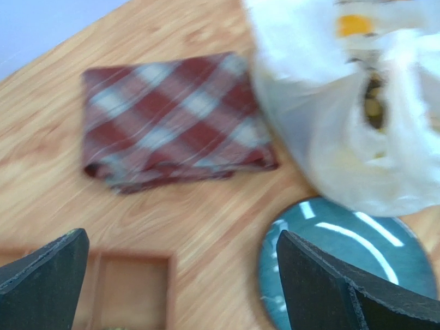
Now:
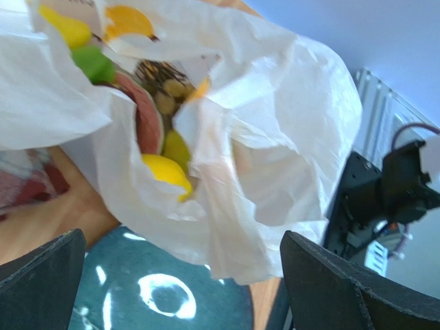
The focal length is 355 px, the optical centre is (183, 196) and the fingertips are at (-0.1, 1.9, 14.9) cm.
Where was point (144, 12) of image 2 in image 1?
[368, 17]
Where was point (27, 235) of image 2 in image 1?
[244, 193]
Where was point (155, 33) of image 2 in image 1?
[372, 33]
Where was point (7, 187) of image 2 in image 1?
[240, 152]
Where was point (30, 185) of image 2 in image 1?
[254, 152]
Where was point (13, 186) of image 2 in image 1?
[244, 152]
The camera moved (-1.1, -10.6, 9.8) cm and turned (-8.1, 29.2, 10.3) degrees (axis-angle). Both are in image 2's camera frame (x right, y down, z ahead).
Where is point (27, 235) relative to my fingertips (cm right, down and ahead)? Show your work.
Match in image 1: (244, 193)
Lens distortion: small
Corrected for the turn = (244, 193) rotated by (8.1, -29.2, -10.3) degrees = (51, 146)
Shift in y = 146 - 235 = -89 px
Pixels from centre = 146 - 196 = -50 px
Depth = (focal length · move down - pixels from centre · move ahead) / shift = (355 · (-10.6) - (-50) · 9.8) / (-89) = (-3763 - (-490)) / (-89) = -3273 / (-89) = 36.8 cm
Right of the camera ≈ -16.3 cm
Down from the camera ≈ 4.1 cm
From the fingertips = (right, down, depth) - fingertips = (-16.3, 4.1, 36.8) - (-0.1, 1.9, 14.9) = (-16.2, 2.2, 21.9) cm
Between the fingers? no
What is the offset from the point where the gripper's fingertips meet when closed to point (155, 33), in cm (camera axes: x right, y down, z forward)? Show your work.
Match in image 1: (372, 33)
Lens distortion: small
Corrected for the turn = (372, 33) rotated by (8.1, -29.2, -10.3) degrees = (148, -26)
Shift in y = -26 - 33 = -59 px
Pixels from centre = -26 - 196 = -222 px
Depth = (focal length · move down - pixels from centre · move ahead) / shift = (355 · (-10.6) - (-222) · 9.8) / (-59) = (-3763 - (-2175.6)) / (-59) = -1587.4 / (-59) = 26.9 cm
Right of the camera = (x - centre x) · depth / focal length = (155 - 183) · 26.9 / 355 = -2.1 cm
Down from the camera = (y - centre y) · depth / focal length = (33 - 196) · 26.9 / 355 = -12.4 cm
From the fingertips = (right, down, depth) - fingertips = (-2.1, -12.4, 26.9) - (-0.1, 1.9, 14.9) = (-2.0, -14.3, 12.0) cm
Between the fingers? no
